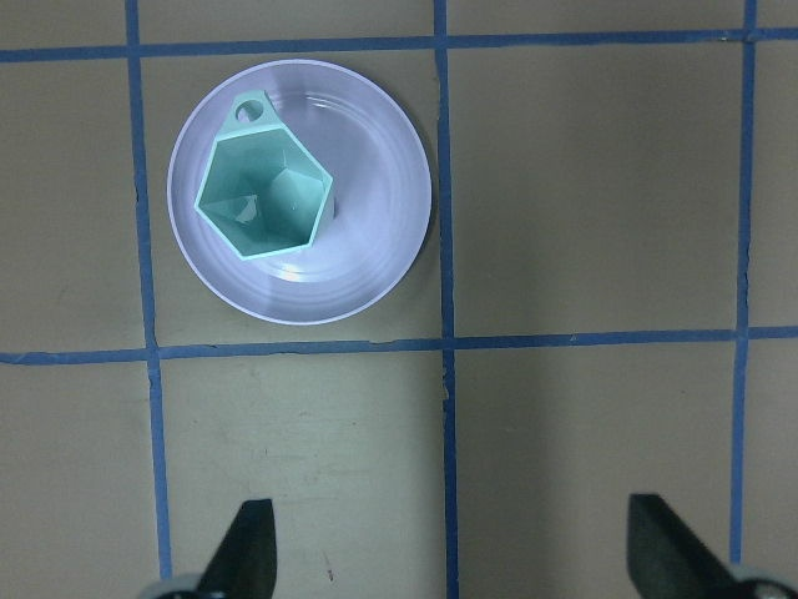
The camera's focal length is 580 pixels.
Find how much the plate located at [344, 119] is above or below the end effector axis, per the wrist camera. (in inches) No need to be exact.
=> 7 in up
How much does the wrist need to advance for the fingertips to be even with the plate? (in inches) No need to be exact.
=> about 12 in
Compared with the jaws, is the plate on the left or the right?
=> left
